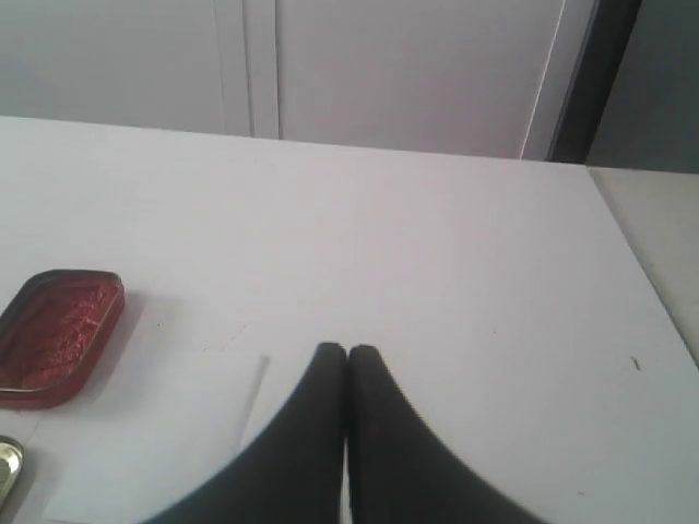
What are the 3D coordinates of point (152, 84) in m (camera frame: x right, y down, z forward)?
(-0.328, -0.261, 0.910)

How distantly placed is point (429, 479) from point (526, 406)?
38.0 cm

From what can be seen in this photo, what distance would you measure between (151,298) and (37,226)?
0.184 meters

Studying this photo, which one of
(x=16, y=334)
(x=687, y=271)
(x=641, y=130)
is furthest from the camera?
(x=641, y=130)

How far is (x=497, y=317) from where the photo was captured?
0.483 metres

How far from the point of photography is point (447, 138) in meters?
0.943

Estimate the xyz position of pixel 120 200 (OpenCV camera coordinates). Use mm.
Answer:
(-259, -45, 617)

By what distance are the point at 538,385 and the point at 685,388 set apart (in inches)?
4.53

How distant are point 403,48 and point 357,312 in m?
0.530

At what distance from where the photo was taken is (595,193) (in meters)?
0.656

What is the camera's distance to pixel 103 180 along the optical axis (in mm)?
651

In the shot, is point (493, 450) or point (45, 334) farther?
point (45, 334)

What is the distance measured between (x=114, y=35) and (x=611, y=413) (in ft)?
2.839

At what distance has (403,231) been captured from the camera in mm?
583

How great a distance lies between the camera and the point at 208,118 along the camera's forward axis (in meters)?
0.939

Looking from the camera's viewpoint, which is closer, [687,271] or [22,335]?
[22,335]

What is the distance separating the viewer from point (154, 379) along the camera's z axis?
41.9 centimetres

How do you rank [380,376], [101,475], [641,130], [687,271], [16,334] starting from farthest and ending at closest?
[641,130] > [687,271] > [16,334] > [101,475] > [380,376]

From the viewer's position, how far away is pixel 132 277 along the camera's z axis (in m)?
0.512

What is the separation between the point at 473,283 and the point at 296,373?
197 mm

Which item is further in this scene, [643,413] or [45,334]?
[45,334]

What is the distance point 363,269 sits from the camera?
0.532 meters

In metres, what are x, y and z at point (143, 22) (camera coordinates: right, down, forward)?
(-0.321, -0.343, 0.855)
